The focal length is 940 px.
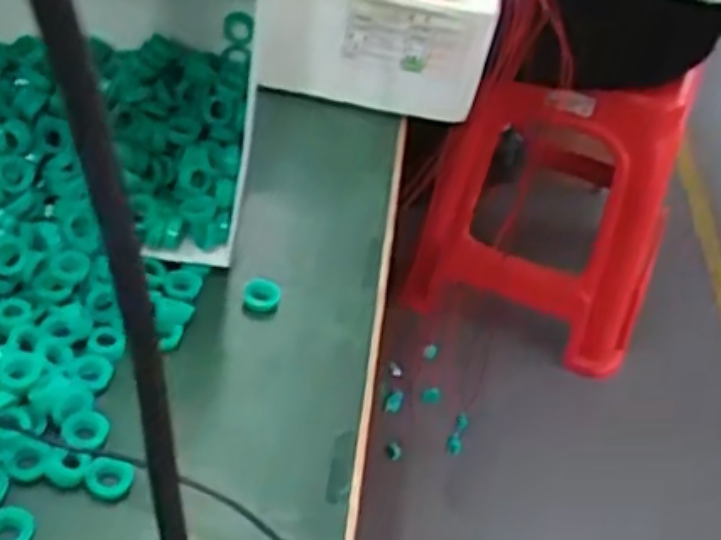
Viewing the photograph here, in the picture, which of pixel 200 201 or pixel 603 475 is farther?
pixel 603 475

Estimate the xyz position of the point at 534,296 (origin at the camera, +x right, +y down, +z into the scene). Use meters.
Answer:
(0.264, 0.040, 1.434)

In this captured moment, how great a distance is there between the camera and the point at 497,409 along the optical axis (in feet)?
4.771

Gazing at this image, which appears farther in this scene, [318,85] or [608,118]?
[608,118]

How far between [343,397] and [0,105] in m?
0.276

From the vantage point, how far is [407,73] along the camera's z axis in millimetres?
698

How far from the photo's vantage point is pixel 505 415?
1467mm

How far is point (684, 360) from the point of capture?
1571 millimetres

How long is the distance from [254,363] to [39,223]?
6.00 inches

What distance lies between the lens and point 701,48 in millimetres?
1207

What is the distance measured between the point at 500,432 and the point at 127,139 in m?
1.017

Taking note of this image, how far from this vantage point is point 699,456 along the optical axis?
1.619 metres

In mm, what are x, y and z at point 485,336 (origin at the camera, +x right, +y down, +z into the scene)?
(187, 100, 1415)

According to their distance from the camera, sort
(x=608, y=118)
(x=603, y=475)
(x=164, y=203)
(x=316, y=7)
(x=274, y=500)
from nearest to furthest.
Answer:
(x=274, y=500)
(x=164, y=203)
(x=316, y=7)
(x=608, y=118)
(x=603, y=475)

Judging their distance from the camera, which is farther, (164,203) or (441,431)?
(441,431)

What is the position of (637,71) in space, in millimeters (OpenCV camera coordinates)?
(343, -246, 1173)

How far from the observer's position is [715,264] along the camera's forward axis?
153.0 centimetres

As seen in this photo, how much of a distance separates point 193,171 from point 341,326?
0.434 ft

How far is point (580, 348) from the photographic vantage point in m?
1.482

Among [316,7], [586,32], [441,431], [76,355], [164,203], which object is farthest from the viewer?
[441,431]

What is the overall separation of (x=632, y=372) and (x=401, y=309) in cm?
42.5

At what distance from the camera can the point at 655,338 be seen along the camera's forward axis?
1.534m

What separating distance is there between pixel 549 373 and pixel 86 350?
106.5 cm
